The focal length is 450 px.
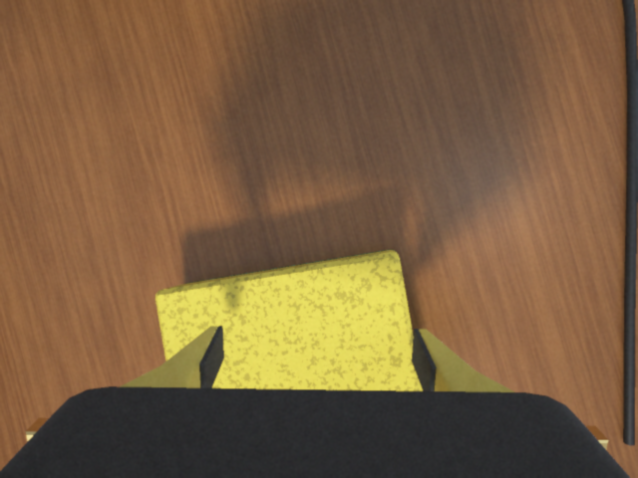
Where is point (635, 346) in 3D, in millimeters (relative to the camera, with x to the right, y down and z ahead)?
(130, 44, 184)

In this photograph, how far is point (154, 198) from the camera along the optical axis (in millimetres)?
219

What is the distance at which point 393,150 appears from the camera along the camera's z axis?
0.658 feet

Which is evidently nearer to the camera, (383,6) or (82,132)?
(383,6)

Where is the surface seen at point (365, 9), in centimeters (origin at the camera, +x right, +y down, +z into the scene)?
(2.1, -10.4, 20.1)

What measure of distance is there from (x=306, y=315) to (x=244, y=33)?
0.135m

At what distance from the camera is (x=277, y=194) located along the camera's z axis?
0.686 ft

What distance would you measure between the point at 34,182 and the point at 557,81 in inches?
9.97

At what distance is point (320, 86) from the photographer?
205 millimetres

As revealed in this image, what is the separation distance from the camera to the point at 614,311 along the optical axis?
18.8cm

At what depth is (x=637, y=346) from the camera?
0.187 meters

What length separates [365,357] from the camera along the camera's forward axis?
17.6cm

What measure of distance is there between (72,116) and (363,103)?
0.479ft

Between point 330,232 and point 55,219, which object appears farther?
point 55,219

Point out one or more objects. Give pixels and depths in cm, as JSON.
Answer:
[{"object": "sponge", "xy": [301, 325], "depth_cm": 17.9}]

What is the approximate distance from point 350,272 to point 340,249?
0.031 meters

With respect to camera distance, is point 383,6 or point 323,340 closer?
point 323,340

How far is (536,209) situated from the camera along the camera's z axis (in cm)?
19.2
